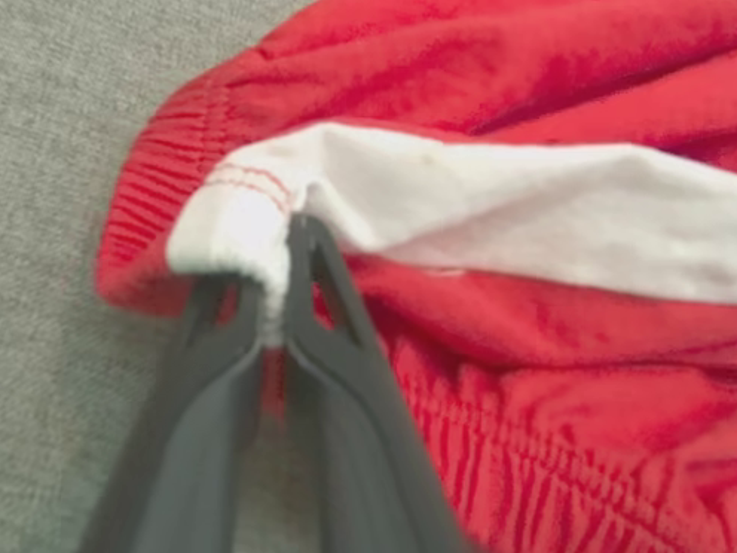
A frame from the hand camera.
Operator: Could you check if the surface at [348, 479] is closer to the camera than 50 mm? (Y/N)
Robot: N
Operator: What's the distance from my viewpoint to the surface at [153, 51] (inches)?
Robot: 5.8
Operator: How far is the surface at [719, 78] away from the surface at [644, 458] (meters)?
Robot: 0.079
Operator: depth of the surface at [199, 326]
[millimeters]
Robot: 81
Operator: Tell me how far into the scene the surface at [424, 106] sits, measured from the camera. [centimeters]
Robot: 12.9
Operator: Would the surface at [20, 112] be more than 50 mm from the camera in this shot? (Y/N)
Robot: Y
